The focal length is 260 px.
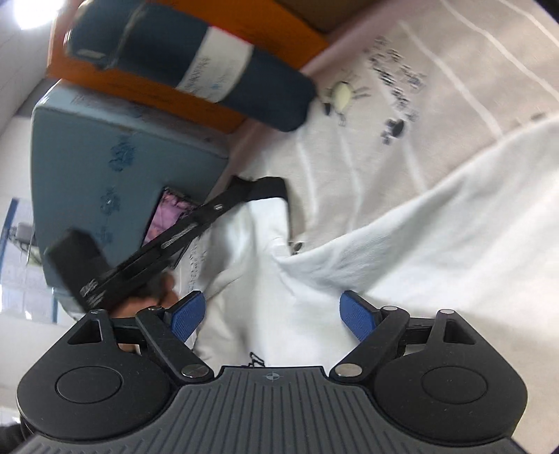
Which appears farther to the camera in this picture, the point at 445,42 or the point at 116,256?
the point at 116,256

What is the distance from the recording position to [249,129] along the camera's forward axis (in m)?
0.31

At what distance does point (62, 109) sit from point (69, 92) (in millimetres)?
34

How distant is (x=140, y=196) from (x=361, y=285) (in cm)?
31.7

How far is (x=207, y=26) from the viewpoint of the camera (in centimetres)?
14.7

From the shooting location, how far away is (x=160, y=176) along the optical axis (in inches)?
12.57

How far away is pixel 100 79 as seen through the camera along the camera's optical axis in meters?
0.22

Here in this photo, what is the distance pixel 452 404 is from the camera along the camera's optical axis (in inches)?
1.47

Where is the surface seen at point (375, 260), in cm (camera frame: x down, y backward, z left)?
(1.3, -12.5, -5.3)

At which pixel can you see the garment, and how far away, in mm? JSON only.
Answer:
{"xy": [436, 223], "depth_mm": 104}

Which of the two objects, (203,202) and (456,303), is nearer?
(456,303)

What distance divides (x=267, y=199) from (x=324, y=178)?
0.06 meters

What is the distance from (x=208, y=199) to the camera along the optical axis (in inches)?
14.31

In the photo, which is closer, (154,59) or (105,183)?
(154,59)

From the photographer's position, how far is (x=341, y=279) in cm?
14.0

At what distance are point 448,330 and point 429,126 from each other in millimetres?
103

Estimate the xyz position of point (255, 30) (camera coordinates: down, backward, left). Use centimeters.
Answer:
(-19.7, -19.7, 1.5)

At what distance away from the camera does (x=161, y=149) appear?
29.0 centimetres
